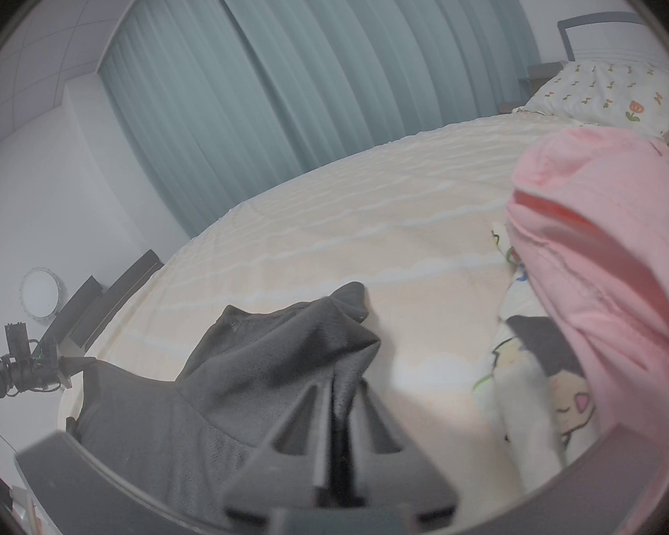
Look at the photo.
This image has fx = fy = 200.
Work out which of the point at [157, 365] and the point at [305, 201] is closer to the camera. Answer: the point at [157, 365]
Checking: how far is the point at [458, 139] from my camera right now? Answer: 0.416 meters
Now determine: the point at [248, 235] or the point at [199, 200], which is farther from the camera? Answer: the point at [199, 200]
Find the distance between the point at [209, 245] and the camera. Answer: 0.584 meters
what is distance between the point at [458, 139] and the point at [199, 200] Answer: 2.089 meters
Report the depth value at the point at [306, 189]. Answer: 0.580 meters
